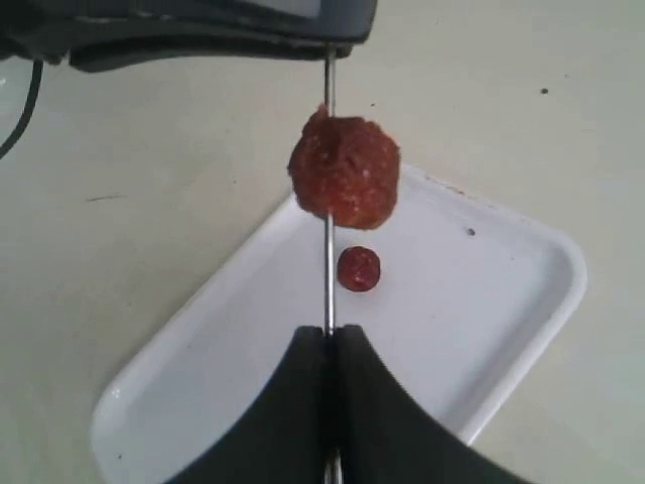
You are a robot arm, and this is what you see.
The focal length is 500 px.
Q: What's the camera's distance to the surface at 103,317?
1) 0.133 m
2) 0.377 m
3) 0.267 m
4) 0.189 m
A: 2
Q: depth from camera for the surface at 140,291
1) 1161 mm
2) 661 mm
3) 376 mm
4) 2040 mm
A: 3
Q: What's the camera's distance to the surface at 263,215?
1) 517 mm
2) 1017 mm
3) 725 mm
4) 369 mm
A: 4
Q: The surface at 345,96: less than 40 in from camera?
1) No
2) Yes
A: 2
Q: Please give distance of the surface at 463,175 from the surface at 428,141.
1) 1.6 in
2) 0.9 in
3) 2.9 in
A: 1
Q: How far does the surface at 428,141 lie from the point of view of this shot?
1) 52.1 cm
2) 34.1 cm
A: 2
